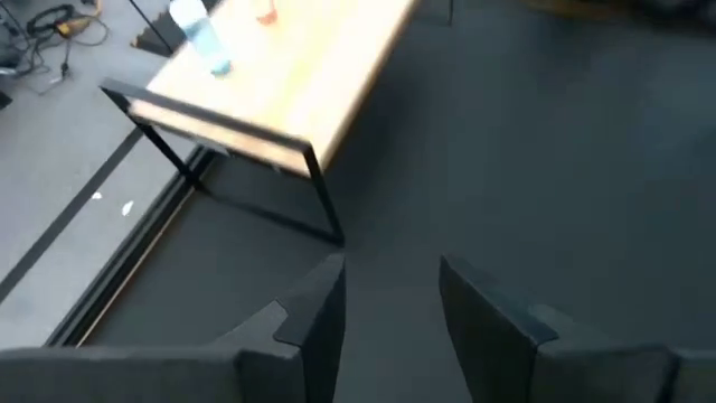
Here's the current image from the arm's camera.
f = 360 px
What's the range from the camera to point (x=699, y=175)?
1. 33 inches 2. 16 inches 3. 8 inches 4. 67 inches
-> 2
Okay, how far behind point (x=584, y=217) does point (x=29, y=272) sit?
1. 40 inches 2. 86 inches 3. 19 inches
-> 1
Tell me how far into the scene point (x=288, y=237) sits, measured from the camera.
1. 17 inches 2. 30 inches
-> 1
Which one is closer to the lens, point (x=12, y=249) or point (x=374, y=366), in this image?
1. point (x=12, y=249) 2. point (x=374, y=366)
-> 2
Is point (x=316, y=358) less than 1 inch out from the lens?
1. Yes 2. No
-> 2
